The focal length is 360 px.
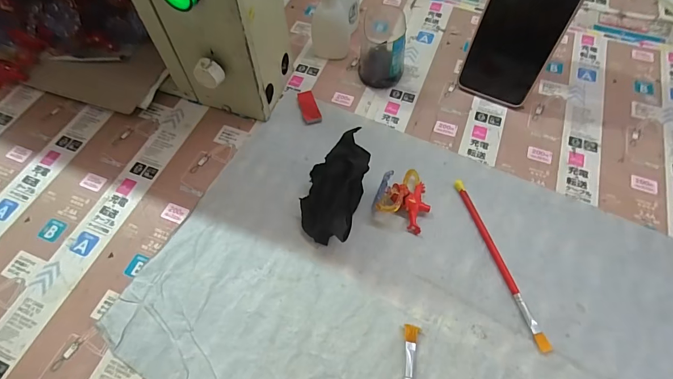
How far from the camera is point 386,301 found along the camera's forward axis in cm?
29.5

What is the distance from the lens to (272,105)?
1.291 ft

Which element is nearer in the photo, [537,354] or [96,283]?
[537,354]

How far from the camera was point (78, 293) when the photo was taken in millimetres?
303

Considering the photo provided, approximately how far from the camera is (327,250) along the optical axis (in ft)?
1.04

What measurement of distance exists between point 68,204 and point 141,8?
0.19 meters

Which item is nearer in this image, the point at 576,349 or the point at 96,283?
the point at 576,349

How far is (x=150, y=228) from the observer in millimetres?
331

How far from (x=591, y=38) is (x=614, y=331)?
0.36m

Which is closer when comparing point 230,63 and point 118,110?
point 230,63

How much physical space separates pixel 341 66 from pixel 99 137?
28.0 centimetres

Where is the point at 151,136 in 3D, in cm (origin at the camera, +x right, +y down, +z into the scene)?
(-19.7, -5.7, 38.4)

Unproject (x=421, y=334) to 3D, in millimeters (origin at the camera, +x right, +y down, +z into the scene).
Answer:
(66, 113, 282)

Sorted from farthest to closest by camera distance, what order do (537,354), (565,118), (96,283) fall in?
(565,118) → (96,283) → (537,354)

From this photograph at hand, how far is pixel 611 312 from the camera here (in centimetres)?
28.7

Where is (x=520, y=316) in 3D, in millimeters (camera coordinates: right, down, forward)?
(146, 101, 285)

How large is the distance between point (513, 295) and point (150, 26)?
394 mm

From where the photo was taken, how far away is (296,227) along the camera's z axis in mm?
328

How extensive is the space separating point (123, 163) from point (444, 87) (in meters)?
0.35

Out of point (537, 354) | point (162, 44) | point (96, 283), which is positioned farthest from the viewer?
point (162, 44)

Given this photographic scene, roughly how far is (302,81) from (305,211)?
0.594 feet

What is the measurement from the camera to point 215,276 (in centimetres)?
30.7

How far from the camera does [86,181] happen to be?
1.165 feet
